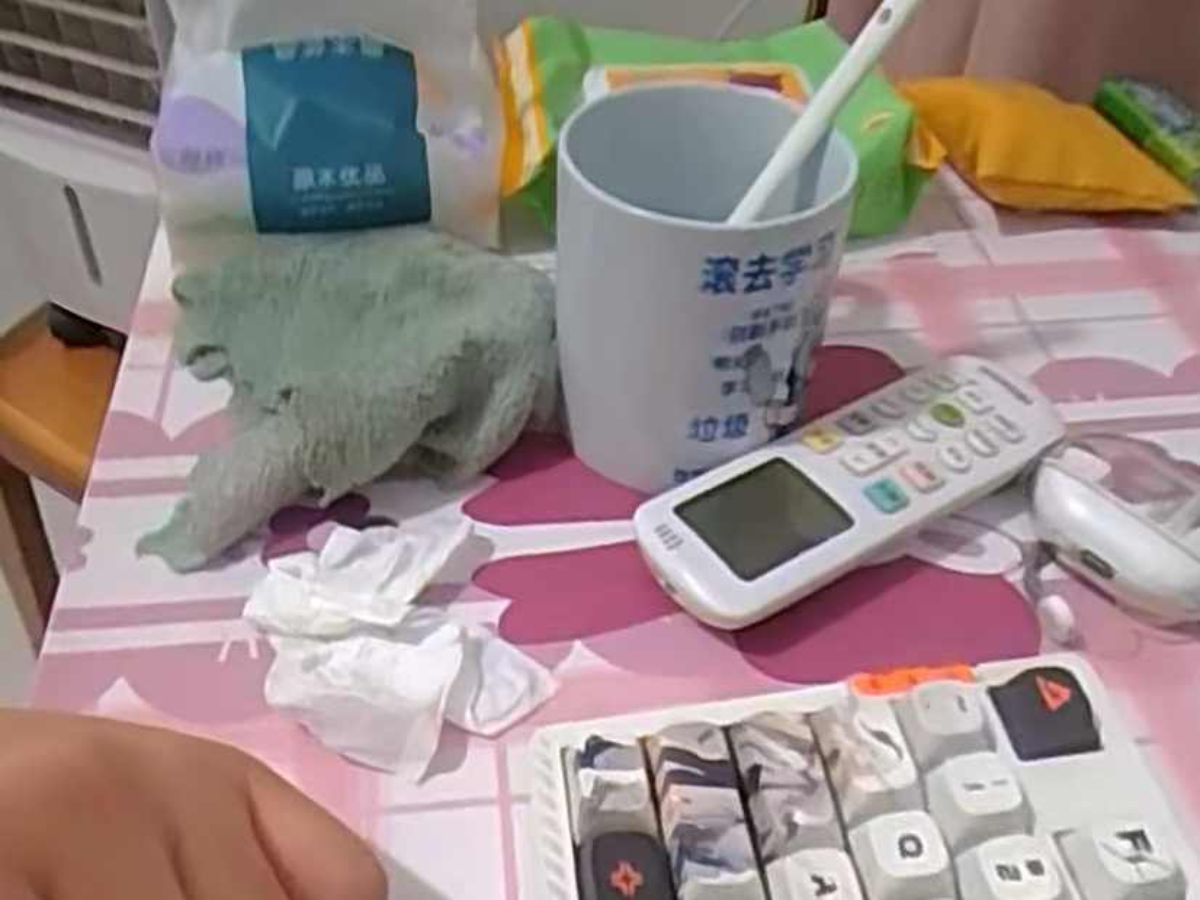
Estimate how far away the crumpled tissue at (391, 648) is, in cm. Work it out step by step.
Edge pixels: (260, 631), (468, 520)
True size parallel to the image plane ≈ 6.2 cm
Apparent size = √((468 − 260)² + (631 − 520)²) = 236 px
Focal length ≈ 1150 px
Distance = focal length × true size ÷ apparent size = 1150 × 6.2 ÷ 236 = 30.2 cm
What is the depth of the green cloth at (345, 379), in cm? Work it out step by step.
Edge pixels: (136, 545), (552, 407)
True size parallel to the image plane ≈ 13.9 cm
Apparent size = √((552 − 136)² + (545 − 407)²) = 438 px
Distance = focal length × true size ÷ apparent size = 1150 × 13.9 ÷ 438 = 36.5 cm
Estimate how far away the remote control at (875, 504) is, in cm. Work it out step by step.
Edge pixels: (658, 584), (1045, 396)
True size parallel to the image plane ≈ 12.7 cm
Apparent size = √((1045 − 658)² + (584 − 396)²) = 430 px
Distance = focal length × true size ÷ apparent size = 1150 × 12.7 ÷ 430 = 34.0 cm
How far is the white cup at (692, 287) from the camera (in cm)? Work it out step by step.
Edge pixels: (666, 81), (664, 491)
True size parallel to the image plane ≈ 12.1 cm
Apparent size = √((666 − 664)² + (491 − 81)²) = 410 px
Distance = focal length × true size ÷ apparent size = 1150 × 12.1 ÷ 410 = 33.9 cm
